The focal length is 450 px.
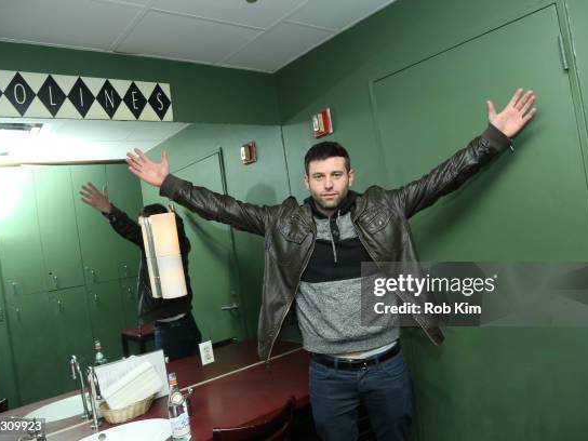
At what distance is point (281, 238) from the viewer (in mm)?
2052

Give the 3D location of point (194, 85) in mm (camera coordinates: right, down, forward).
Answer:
(-597, -804, 2725)

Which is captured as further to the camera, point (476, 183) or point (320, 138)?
point (320, 138)

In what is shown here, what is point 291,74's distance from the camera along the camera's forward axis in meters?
3.00

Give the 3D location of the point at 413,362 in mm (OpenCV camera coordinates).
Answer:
(656, 781, 2483)

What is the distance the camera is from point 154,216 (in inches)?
92.3

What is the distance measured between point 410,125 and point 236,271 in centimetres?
130

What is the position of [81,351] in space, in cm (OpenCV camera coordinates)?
(-97, 60, 209)

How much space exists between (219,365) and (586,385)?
1786 mm

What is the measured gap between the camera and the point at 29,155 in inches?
81.5

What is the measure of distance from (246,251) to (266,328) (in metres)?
0.83

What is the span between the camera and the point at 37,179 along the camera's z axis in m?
2.05

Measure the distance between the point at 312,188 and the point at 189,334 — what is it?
42.5 inches

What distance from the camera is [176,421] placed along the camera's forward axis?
175 centimetres

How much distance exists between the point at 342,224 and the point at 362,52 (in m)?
1.09

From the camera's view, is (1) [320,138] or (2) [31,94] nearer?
(2) [31,94]

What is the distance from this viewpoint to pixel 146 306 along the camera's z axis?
2.27 metres

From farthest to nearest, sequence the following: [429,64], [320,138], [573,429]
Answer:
[320,138], [429,64], [573,429]

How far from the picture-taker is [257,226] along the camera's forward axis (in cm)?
217

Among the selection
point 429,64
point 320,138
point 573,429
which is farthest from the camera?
point 320,138

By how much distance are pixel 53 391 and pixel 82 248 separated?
65cm

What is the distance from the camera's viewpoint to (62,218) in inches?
83.6
